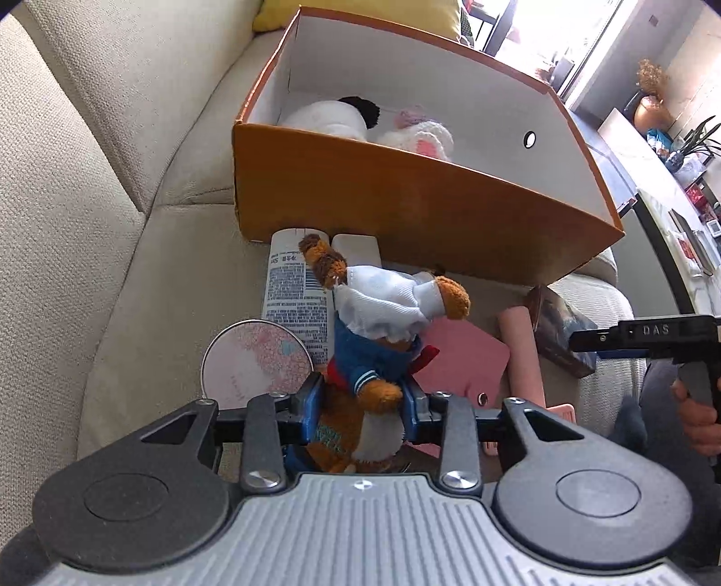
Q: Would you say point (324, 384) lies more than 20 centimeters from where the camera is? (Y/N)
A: N
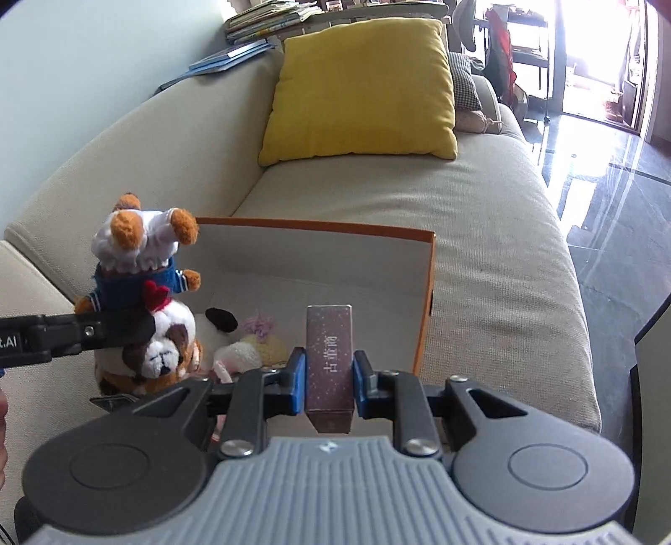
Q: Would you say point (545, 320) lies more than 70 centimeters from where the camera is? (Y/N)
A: N
